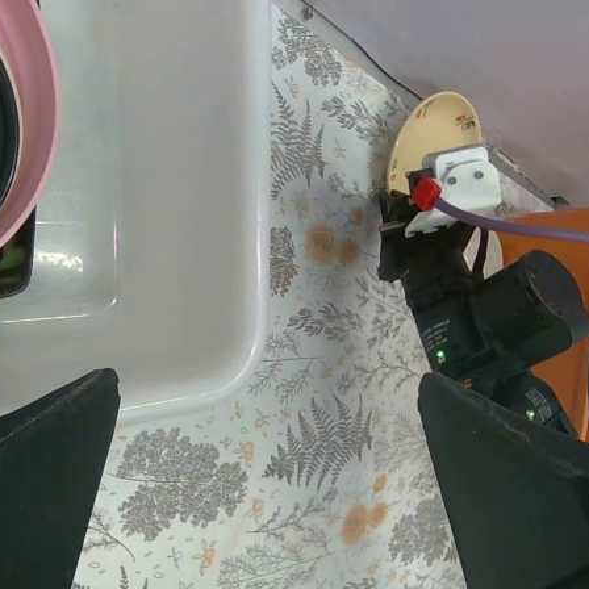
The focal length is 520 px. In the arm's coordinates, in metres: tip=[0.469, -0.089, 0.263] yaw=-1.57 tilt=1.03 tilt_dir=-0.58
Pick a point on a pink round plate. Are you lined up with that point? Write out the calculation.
Pink round plate: pixel (15, 25)
Going straight down, the gripper lands at: (19, 326)
Gap right in the picture: about -0.018 m
Gap up in the picture: about 0.153 m
Picture right, in the arm's axes = (cos(yaw), sin(yaw)) = (cos(-1.57), sin(-1.57)) = (0.001, -1.000)
Picture up, in the arm's axes = (-sin(yaw), cos(yaw)) = (1.000, 0.001)
Move = gap right * picture right + gap up * picture up = -0.018 * (0.001, -1.000) + 0.153 * (1.000, 0.001) = (0.153, 0.018) m
New position = tip + move = (0.469, -0.089) + (0.153, 0.018) = (0.622, -0.071) m
Length of the move = sqrt(0.153^2 + 0.018^2) = 0.154 m
Lined up (within 0.02 m)? 0.154 >= 0.02, so no
